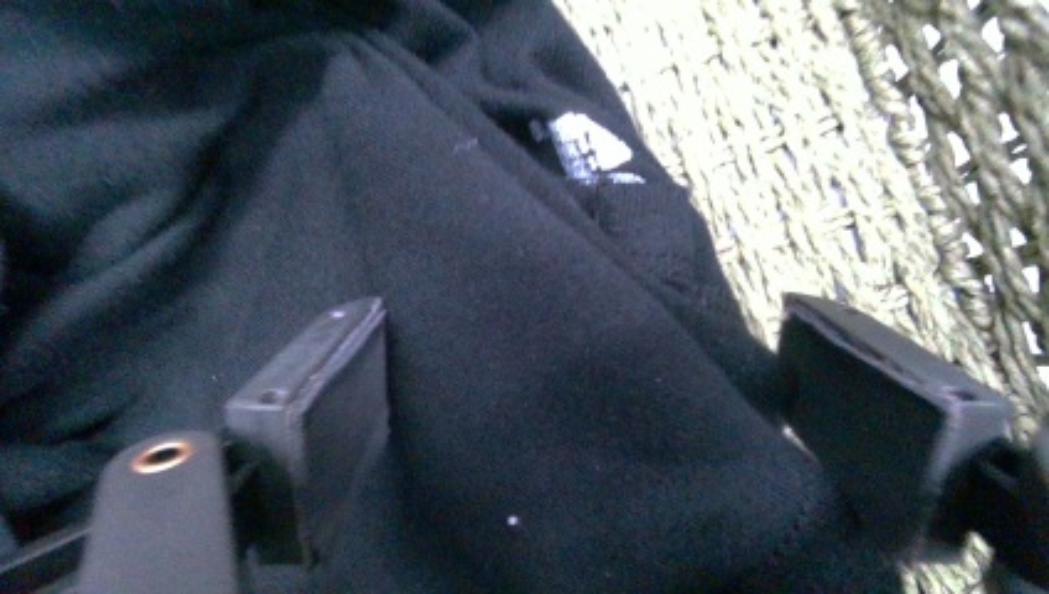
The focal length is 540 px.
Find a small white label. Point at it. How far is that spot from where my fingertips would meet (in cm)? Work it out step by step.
Where the fingertips would meet: pixel (570, 333), depth ≈ 11.4 cm
Small white label: pixel (590, 149), depth ≈ 10.7 cm
Forward = object depth - fingertip depth = 10.7 - 11.4 = -0.7 cm
Right of the fingertips ≈ 0.3 cm
Down from the fingertips ≈ -3.7 cm
Total distance = √(forward² + right² + down²) = √((-0.7)² + 0.3² + (-3.7)²) = 3.8 cm
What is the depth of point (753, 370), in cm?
9.5
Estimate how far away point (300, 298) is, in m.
0.10
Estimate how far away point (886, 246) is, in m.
0.13
